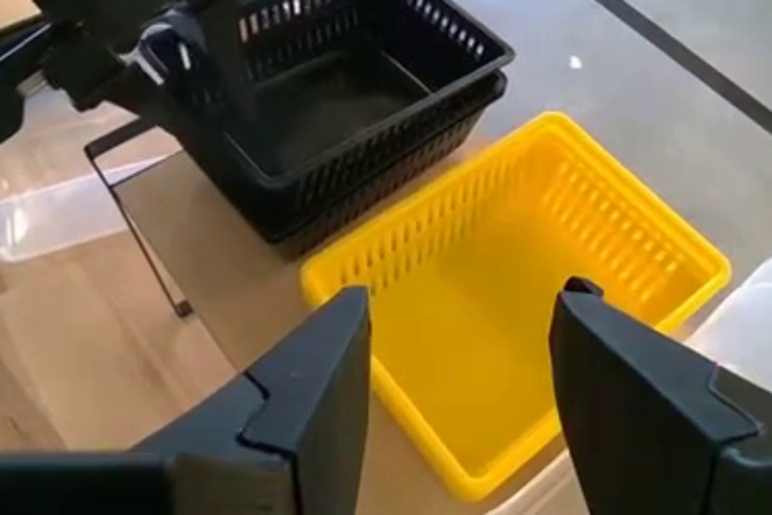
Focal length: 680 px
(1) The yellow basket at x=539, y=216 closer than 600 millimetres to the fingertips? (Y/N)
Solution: Y
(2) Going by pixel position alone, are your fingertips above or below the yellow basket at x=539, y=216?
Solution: below
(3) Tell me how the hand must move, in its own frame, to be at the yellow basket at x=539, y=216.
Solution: right: 64 millimetres, then down: 80 millimetres, then forward: 243 millimetres
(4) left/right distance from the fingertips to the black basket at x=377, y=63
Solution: left: 27 millimetres
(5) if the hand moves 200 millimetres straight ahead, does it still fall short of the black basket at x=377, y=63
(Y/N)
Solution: Y
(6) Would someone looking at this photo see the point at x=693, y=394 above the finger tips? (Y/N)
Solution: N
